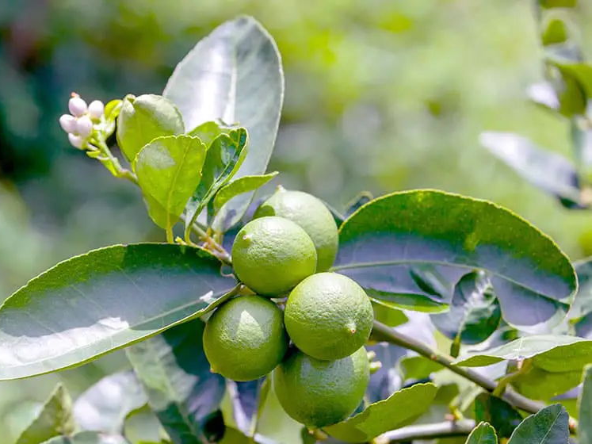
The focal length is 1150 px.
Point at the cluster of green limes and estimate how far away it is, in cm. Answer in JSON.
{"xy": [305, 318], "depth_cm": 48.0}
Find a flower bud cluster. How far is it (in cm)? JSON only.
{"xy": [81, 120], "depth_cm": 53.3}
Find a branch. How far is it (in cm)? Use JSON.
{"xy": [457, 369], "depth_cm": 53.2}
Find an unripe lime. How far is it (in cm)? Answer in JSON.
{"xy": [321, 387], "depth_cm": 49.5}
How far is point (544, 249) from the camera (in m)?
0.520
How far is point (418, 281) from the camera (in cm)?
53.4
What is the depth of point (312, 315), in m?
0.477
